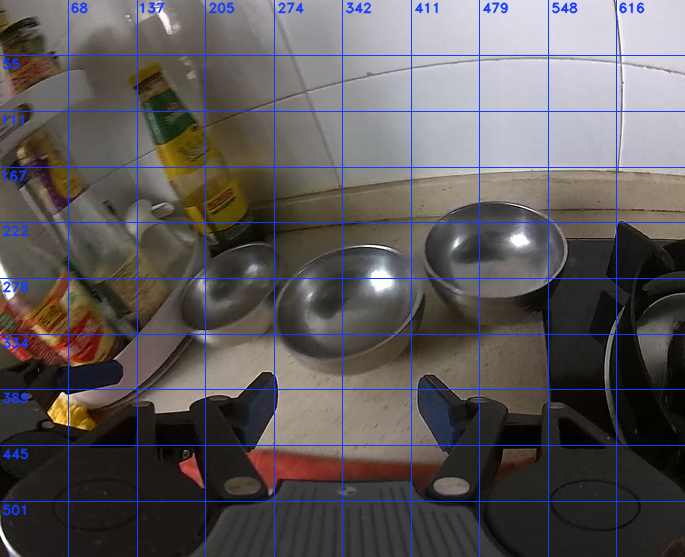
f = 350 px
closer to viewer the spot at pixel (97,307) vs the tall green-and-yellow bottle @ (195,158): the spot at pixel (97,307)
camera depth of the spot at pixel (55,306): 233 mm
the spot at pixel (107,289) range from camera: 279 mm
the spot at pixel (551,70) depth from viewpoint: 245 mm
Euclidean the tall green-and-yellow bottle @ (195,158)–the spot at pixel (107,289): 158 mm
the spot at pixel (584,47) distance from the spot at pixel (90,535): 404 mm
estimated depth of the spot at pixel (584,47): 216 mm
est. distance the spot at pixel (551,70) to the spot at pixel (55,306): 489 mm
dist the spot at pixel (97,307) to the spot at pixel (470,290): 334 mm
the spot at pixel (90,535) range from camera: 33 mm
